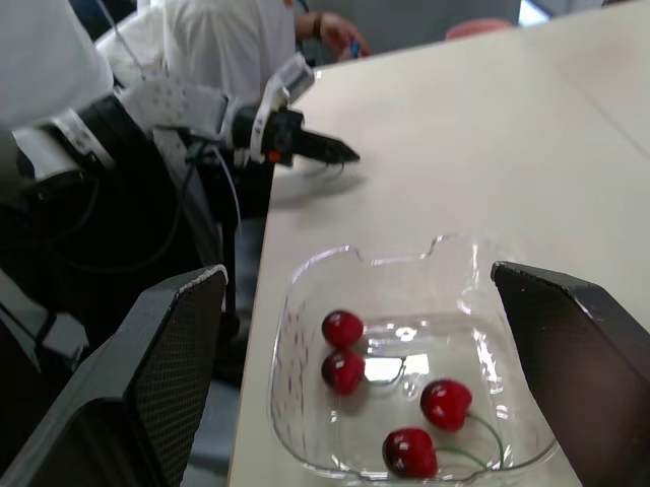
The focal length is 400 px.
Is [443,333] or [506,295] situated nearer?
[506,295]

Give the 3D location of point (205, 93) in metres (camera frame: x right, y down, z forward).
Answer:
(-0.133, -0.169, 0.440)

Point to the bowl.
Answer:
(304, 295)

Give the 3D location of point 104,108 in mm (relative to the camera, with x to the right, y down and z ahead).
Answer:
(-224, -139, 399)

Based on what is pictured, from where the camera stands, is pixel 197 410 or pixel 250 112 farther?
pixel 250 112

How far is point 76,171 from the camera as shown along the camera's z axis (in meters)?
0.390

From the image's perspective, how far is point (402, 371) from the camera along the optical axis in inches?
11.50

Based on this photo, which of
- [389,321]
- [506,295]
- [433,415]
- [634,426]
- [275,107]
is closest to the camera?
[634,426]

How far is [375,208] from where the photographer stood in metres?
0.422

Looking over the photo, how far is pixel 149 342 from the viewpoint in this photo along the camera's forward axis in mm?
62

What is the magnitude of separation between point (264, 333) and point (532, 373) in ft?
0.922

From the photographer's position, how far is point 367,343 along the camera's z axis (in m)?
0.315

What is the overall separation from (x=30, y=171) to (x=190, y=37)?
554mm

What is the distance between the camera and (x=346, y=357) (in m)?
0.288

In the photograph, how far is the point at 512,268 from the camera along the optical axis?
3.59 inches

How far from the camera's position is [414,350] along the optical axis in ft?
0.992

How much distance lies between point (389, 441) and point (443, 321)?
10.8 cm

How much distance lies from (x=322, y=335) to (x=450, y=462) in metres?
0.122
